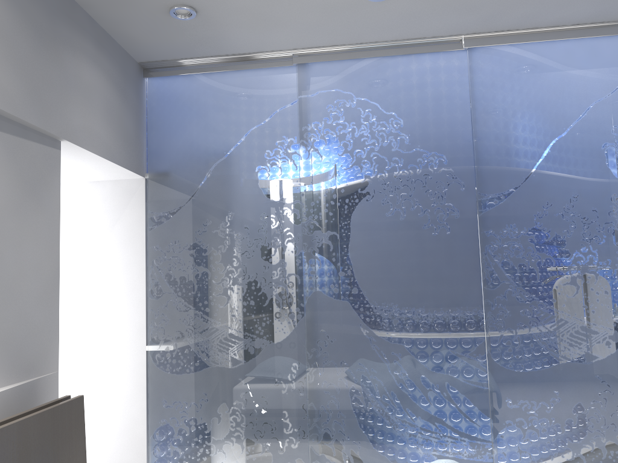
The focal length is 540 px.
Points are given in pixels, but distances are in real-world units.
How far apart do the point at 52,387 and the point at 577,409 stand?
109 inches

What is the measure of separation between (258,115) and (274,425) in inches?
77.2

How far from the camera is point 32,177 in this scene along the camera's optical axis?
7.80 feet

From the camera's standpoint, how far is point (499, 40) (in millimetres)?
3269

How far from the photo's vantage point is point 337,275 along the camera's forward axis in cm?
329

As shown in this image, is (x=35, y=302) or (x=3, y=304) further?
(x=35, y=302)

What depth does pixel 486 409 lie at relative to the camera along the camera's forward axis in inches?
123

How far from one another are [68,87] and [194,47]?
3.09 ft

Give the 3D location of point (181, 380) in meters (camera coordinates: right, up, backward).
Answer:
(-0.80, -0.94, -3.38)

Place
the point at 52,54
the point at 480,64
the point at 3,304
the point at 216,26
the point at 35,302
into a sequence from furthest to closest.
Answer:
the point at 480,64
the point at 216,26
the point at 52,54
the point at 35,302
the point at 3,304

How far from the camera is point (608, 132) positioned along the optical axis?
3.15 m

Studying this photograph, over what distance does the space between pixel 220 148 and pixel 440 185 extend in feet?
4.65

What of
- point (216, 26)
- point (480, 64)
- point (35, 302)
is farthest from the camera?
point (480, 64)

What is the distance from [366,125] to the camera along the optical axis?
335cm

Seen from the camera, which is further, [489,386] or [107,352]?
[107,352]

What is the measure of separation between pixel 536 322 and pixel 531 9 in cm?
178

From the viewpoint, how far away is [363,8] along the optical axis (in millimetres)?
2912

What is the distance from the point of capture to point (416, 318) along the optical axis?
321cm

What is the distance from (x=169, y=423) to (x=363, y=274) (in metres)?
1.54

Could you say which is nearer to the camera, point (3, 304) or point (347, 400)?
point (3, 304)

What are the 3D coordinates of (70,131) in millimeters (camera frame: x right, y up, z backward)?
(-1176, 494, -2644)

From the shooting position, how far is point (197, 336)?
3.39 meters

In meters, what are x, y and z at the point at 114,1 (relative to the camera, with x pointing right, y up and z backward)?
(-1.00, 1.19, -2.76)
